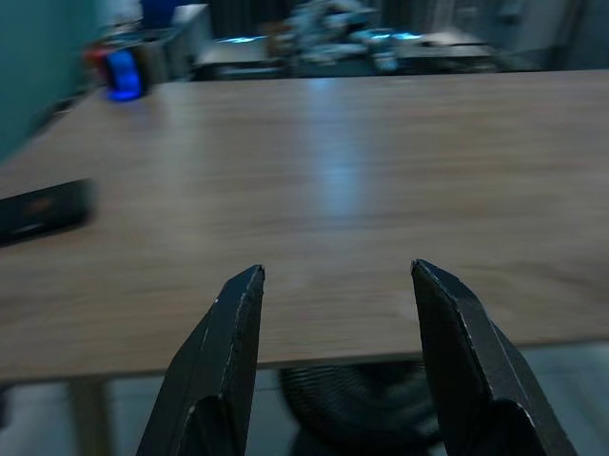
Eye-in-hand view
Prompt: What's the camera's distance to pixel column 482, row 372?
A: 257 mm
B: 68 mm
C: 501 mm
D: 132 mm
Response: B

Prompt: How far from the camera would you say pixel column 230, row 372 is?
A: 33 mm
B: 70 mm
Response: B

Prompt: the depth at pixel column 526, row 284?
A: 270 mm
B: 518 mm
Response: A

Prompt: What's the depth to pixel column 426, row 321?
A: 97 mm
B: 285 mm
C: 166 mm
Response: A

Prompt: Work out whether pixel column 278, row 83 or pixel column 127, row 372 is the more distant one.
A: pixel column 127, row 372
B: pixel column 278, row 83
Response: B

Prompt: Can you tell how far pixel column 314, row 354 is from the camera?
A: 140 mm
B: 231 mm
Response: B

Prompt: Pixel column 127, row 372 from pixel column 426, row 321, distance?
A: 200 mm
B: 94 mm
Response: A

